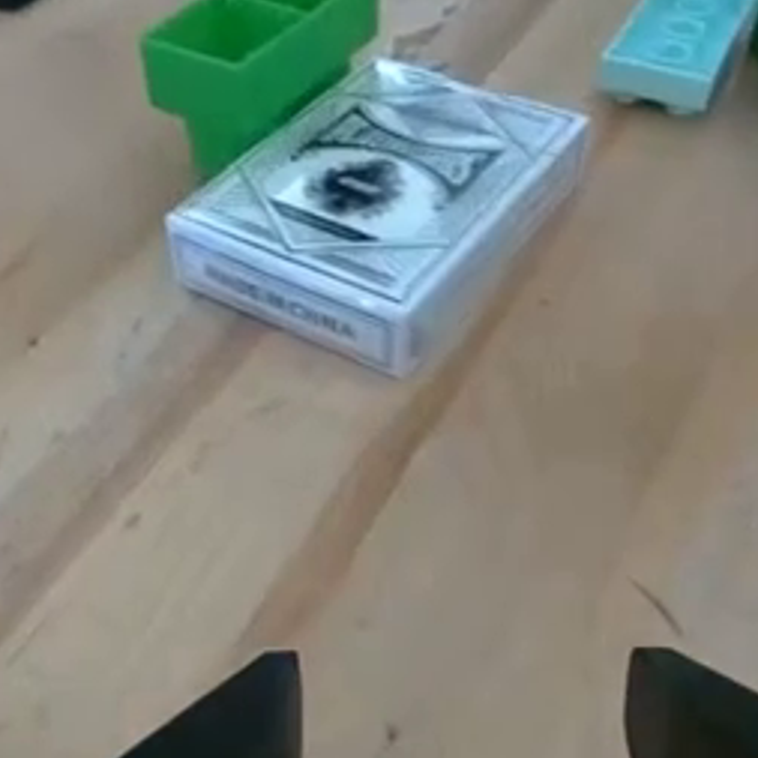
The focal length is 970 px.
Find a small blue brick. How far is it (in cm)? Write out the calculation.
Location: (672, 55)
Edges: (628, 23), (739, 60)
Size in the image = √((739 - 628)² + (60 - 23)²) = 117 px
Physical size ≈ 3.4 cm
Distance = focal length · physical size / size in the image = 970 · 3.4 / 117 = 28.2 cm
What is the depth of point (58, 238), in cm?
24.8
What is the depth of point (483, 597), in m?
0.18
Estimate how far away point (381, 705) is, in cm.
16.4
